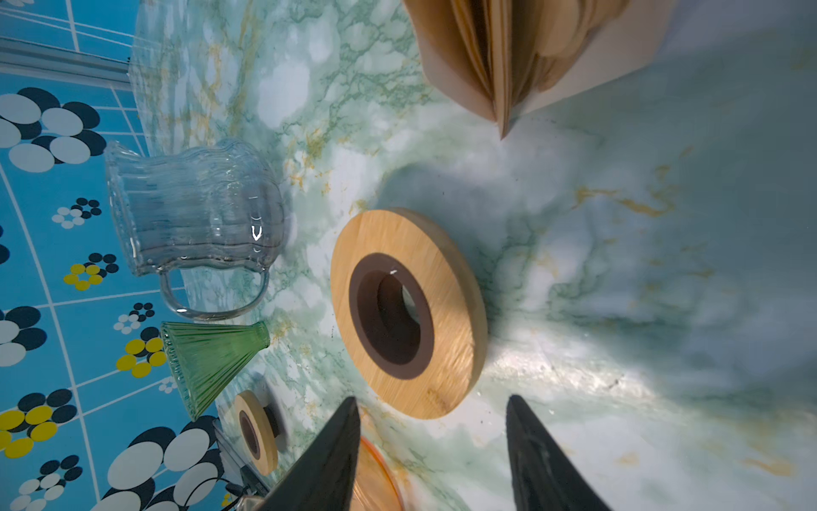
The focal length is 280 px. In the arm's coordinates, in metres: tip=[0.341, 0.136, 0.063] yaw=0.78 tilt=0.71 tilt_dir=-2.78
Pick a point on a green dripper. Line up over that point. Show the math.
Green dripper: pixel (208, 352)
Going straight down, the gripper lands at: (470, 370)
Gap right in the image: about -0.265 m
Gap up in the image: about -0.074 m (measured in the arm's xy plane; from this camera angle, the point appears above the landing spot)
Image right, in the arm's axes = (cos(yaw), sin(yaw)) = (cos(0.78), sin(0.78)) = (0.711, 0.703)
Image up, in the arm's axes = (-sin(yaw), cos(yaw)) = (-0.703, 0.711)
Move = gap right * image right + gap up * image up = -0.265 * (0.711, 0.703) + (-0.074) * (-0.703, 0.711) = (-0.136, -0.239) m
Goal = tip + move = (0.341, 0.136) + (-0.136, -0.239) = (0.205, -0.103) m
Distance to move = sqrt((-0.136)^2 + (-0.239)^2) = 0.275 m
Lined up before the move (within 0.02 m)? 0.275 >= 0.02, so no
